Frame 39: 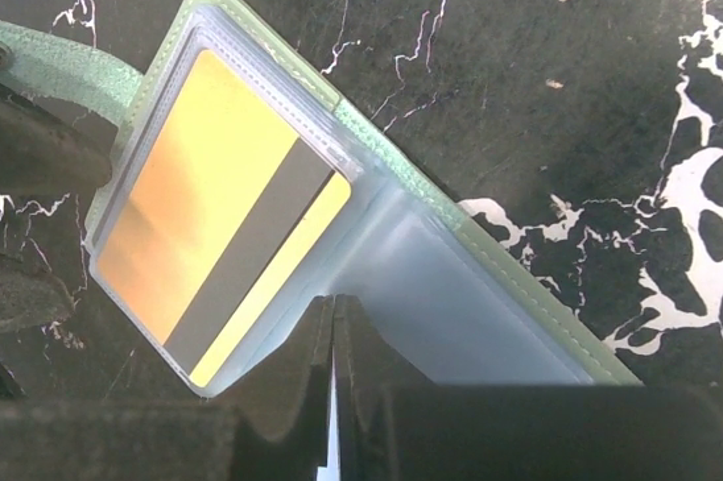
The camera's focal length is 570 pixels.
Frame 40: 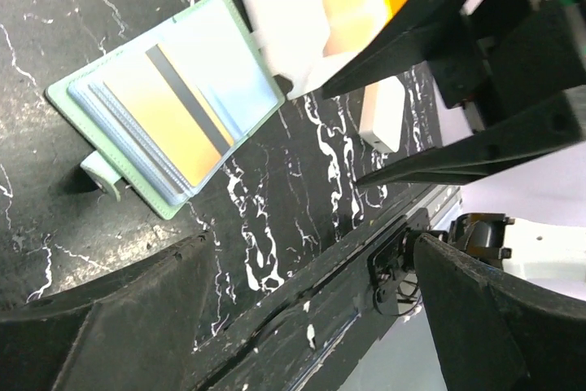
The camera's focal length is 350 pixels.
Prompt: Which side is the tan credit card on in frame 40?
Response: left

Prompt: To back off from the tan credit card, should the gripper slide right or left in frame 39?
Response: right

